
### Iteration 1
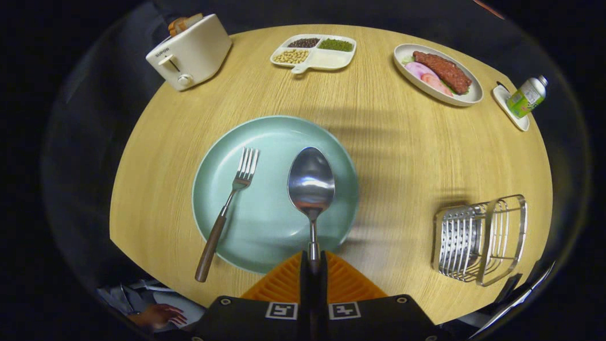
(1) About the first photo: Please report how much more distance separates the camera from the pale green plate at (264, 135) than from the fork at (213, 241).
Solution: The pale green plate at (264, 135) is farther by 2.5 inches.

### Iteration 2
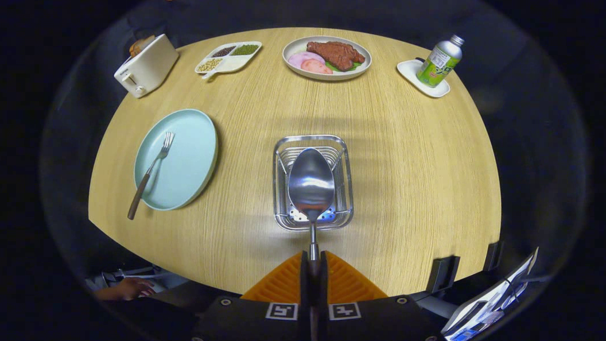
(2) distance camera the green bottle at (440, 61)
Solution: About 9.4 inches.
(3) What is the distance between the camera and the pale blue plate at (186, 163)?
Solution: 11.3 inches from the camera.
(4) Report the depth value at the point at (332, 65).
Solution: The point at (332, 65) sits about 13.6 inches away.
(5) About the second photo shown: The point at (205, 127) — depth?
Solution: Around 11.8 inches.
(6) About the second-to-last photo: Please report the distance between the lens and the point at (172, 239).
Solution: 9.2 inches from the camera.
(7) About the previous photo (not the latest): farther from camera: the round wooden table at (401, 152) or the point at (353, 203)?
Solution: The round wooden table at (401, 152) is further.
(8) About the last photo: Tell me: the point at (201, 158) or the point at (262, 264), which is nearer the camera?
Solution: Closer: the point at (262, 264)
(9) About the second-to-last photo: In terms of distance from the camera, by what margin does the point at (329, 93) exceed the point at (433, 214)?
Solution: Something like 3.4 inches.
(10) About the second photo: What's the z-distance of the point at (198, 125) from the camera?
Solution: It's 12.0 inches away.
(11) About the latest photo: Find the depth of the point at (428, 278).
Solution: About 8.3 inches from the camera.
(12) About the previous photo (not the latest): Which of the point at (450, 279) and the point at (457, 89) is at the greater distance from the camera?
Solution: I think the point at (457, 89).
